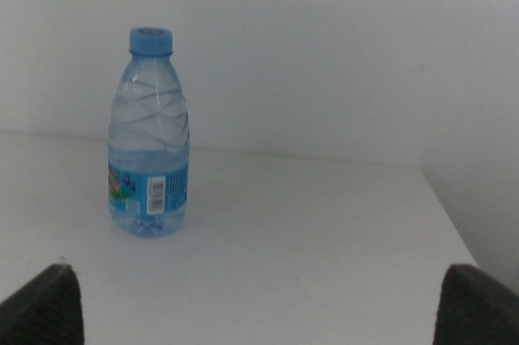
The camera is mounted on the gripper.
### What would you say the width of the bottle located at [150, 116] is? Roughly is fine.
63 mm

### Longest visible extent of the bottle located at [150, 116]? Roughly is fine.
167 mm

### From the camera, how far is the bottle located at [150, 116]? Roughly is fine.
442 mm

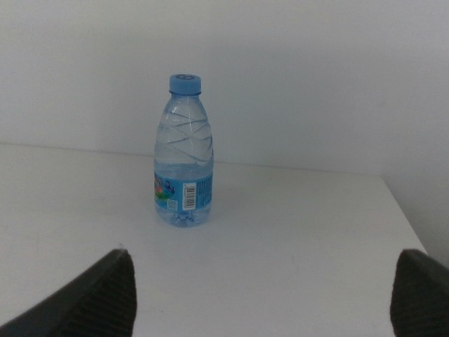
### From the camera, how far is the bottle located at [184, 139]? Roughly is fine.
440 mm

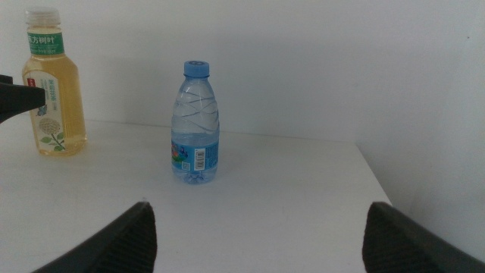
### From the camera, how far is the bottle located at [195, 113]? Roughly is fine.
439 mm

